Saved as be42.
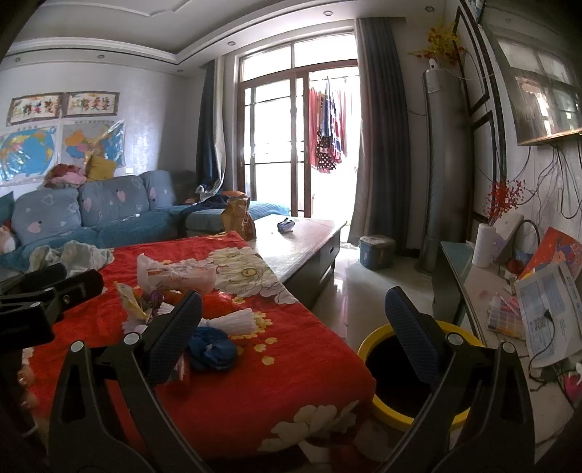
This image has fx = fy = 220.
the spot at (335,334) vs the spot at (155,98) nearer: The spot at (335,334).
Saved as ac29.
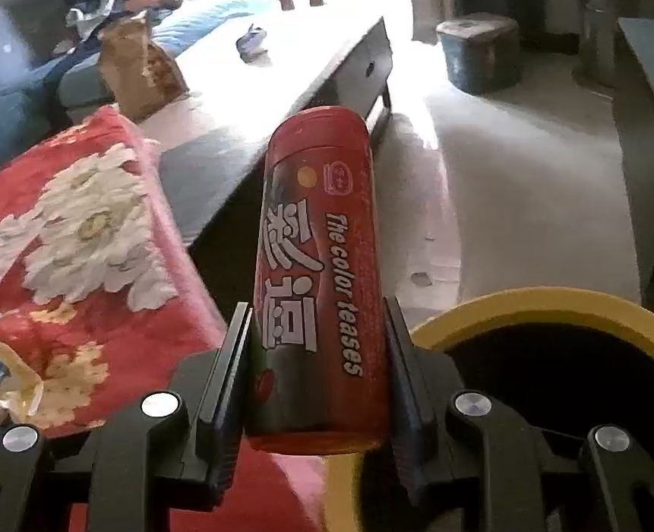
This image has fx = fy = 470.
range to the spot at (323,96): 1.01 m.
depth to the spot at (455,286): 1.03 m.
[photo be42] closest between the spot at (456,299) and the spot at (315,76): The spot at (456,299).
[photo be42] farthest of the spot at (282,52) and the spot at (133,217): The spot at (282,52).
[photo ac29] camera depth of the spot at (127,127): 0.67 m.
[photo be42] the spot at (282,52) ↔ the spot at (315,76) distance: 0.63 m.
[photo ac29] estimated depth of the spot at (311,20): 1.42 m.
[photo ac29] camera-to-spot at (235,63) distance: 1.23 m.
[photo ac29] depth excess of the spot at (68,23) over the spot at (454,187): 0.87 m.
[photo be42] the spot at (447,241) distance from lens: 1.55 m.
